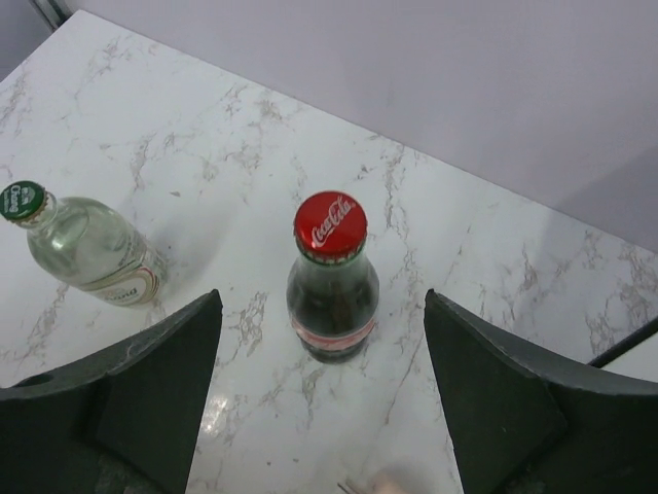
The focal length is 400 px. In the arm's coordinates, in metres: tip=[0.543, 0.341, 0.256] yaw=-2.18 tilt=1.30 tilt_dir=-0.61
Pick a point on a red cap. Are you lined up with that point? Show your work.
Red cap: pixel (330, 220)
Spot straight below the gripper: (325, 380)
Gap right in the picture ~ 0.003 m
Gap up in the picture ~ 0.027 m
Picture right, in the arm's axes = (cos(yaw), sin(yaw)) = (cos(-2.18), sin(-2.18)) = (-0.572, -0.820)
Picture up, in the arm's axes = (-sin(yaw), cos(yaw)) = (0.820, -0.572)
Move = gap right * picture right + gap up * picture up = 0.003 * (-0.572, -0.820) + 0.027 * (0.820, -0.572) = (0.020, -0.018) m
New position = tip + move = (0.543, 0.341) + (0.020, -0.018) = (0.563, 0.323) m
Distance to move = sqrt(0.020**2 + (-0.018)**2) = 0.027 m
Lined up (within 0.02 m)? 0.027 >= 0.02, so no
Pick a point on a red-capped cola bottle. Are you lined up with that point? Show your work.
Red-capped cola bottle: pixel (332, 295)
Spot straight below the gripper: (325, 380)
Gap right in the picture ~ 0.004 m
Gap up in the picture ~ 0.015 m
Picture right, in the arm's axes = (cos(yaw), sin(yaw)) = (cos(-2.18), sin(-2.18)) = (-0.572, -0.820)
Picture up, in the arm's axes = (-sin(yaw), cos(yaw)) = (0.820, -0.572)
Move = gap right * picture right + gap up * picture up = 0.004 * (-0.572, -0.820) + 0.015 * (0.820, -0.572) = (0.010, -0.012) m
New position = tip + move = (0.543, 0.341) + (0.010, -0.012) = (0.553, 0.329) m
Distance to move = sqrt(0.010**2 + (-0.012)**2) = 0.016 m
Lined up (within 0.02 m)? 0.016 < 0.02, so yes
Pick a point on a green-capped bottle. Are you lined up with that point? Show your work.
Green-capped bottle: pixel (80, 241)
Spot straight below the gripper: (325, 380)
Gap right in the picture ~ -0.167 m
Gap up in the picture ~ 0.077 m
Picture right, in the arm's axes = (cos(yaw), sin(yaw)) = (cos(-2.18), sin(-2.18)) = (-0.572, -0.820)
Picture up, in the arm's axes = (-sin(yaw), cos(yaw)) = (0.820, -0.572)
Move = gap right * picture right + gap up * picture up = -0.167 * (-0.572, -0.820) + 0.077 * (0.820, -0.572) = (0.159, 0.093) m
New position = tip + move = (0.543, 0.341) + (0.159, 0.093) = (0.702, 0.434) m
Distance to move = sqrt(0.159**2 + 0.093**2) = 0.184 m
Lined up (within 0.02 m)? 0.184 >= 0.02, so no
